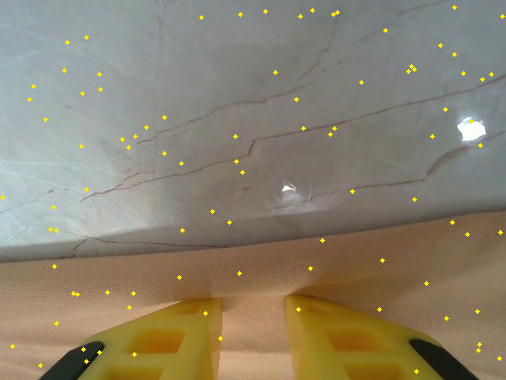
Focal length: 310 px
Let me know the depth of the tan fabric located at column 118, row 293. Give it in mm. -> approx. 89mm
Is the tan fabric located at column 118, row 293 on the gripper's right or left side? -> left
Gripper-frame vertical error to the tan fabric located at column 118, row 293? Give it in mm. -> 6mm up
